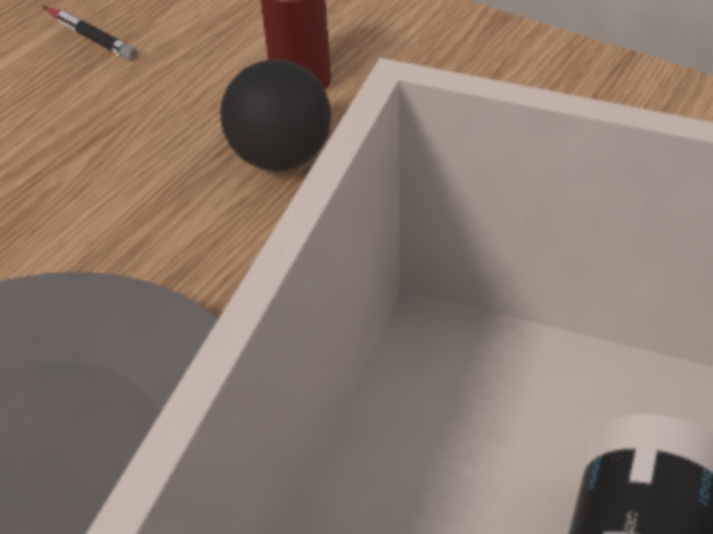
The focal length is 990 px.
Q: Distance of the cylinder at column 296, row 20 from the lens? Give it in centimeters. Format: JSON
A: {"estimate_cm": 53.0}
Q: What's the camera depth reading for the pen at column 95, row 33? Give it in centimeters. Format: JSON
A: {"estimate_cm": 60.7}
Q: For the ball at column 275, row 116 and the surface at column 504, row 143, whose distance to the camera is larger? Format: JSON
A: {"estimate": "ball at column 275, row 116"}
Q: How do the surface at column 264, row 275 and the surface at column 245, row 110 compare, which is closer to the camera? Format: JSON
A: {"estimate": "surface at column 264, row 275"}
